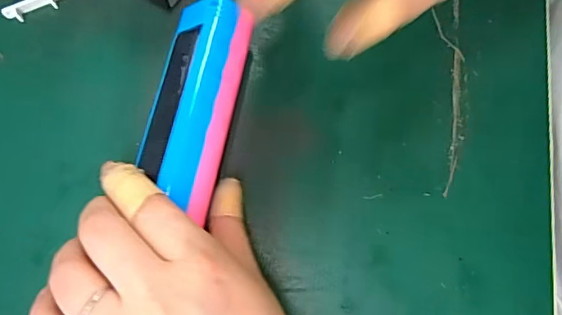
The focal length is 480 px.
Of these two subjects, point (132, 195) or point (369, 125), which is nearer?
point (132, 195)

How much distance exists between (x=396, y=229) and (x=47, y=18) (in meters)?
0.244

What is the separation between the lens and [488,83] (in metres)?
0.292

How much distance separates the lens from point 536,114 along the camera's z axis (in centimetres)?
29.2

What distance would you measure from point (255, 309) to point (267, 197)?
0.090m

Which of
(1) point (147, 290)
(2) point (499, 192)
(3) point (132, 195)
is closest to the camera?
(1) point (147, 290)

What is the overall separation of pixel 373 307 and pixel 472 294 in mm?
55

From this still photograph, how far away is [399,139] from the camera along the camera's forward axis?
28.6 centimetres

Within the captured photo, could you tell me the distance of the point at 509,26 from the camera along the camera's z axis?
293mm

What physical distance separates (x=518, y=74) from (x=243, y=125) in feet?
0.557

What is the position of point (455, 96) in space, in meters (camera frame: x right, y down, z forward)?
(0.105, -0.037, 0.290)

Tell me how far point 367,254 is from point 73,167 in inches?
6.85

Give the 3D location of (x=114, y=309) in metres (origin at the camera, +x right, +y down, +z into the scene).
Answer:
(-0.065, 0.059, 0.188)

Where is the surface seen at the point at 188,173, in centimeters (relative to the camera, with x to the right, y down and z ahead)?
(-4.6, 0.8, 23.3)

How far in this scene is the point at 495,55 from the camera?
0.293 m

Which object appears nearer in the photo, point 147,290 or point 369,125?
point 147,290

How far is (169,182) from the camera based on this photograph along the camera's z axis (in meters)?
0.231

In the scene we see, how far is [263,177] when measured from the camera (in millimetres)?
279

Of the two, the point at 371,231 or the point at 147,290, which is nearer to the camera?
the point at 147,290

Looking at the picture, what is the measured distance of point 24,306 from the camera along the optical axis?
256mm

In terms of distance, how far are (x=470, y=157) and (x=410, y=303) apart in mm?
90

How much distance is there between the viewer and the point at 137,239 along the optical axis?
199 mm

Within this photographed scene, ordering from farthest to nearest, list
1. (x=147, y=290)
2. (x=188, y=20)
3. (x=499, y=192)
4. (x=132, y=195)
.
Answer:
1. (x=499, y=192)
2. (x=188, y=20)
3. (x=132, y=195)
4. (x=147, y=290)
